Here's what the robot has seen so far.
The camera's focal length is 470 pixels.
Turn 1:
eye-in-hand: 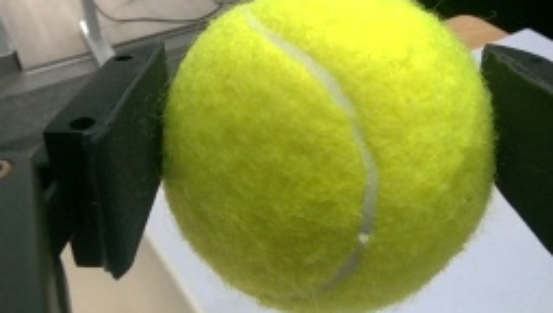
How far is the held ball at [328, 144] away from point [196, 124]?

2.7 centimetres.

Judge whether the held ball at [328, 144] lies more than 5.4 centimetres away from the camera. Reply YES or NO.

YES.

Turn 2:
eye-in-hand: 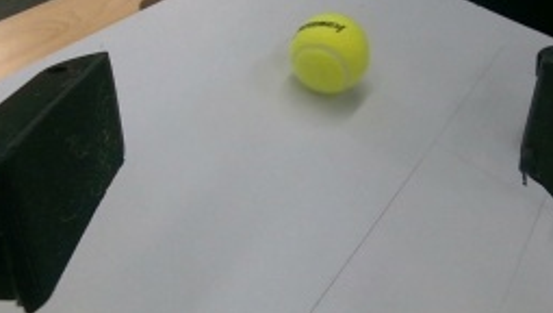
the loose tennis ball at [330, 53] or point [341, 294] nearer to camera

Point [341, 294].

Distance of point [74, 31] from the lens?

46.1 centimetres.

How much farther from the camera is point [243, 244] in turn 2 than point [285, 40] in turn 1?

22.3 centimetres.

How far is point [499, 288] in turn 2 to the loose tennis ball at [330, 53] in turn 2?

20.2 centimetres.

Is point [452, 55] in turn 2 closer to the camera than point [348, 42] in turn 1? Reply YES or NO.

NO.

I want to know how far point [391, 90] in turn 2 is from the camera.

42.2 centimetres.

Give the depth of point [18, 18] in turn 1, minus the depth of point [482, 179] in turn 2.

158.5 centimetres.

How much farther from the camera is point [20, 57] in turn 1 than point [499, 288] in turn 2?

143.3 centimetres.

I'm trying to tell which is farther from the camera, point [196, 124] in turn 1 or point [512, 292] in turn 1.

Point [512, 292] in turn 1.

